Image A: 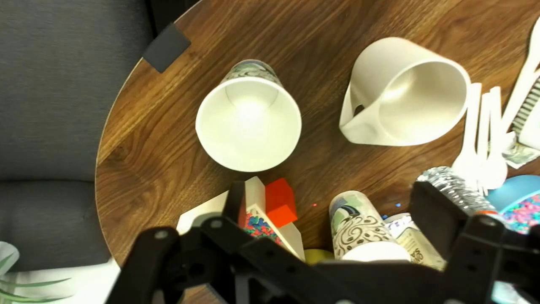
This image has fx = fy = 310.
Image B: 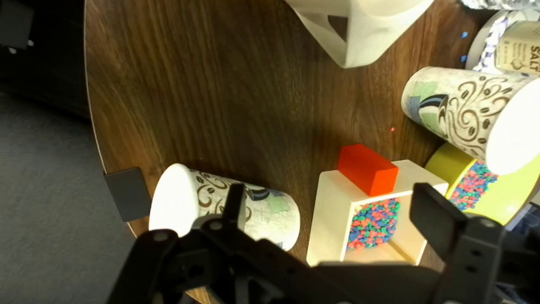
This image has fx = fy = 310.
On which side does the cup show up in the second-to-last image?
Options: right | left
right
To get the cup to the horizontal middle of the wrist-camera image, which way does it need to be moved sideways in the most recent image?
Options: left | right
left
